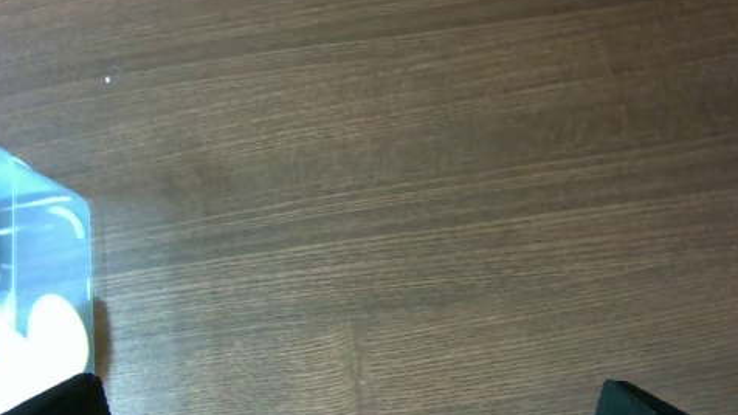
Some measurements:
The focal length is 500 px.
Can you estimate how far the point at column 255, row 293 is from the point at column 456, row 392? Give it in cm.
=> 11.6 cm
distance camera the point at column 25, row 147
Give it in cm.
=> 30.5 cm
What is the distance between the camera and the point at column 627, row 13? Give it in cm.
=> 29.5 cm
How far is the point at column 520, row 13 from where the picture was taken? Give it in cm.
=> 30.1 cm
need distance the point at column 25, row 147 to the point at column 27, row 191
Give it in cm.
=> 3.8 cm
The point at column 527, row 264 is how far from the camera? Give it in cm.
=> 26.2 cm
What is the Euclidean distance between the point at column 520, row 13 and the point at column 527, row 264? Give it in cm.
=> 14.9 cm
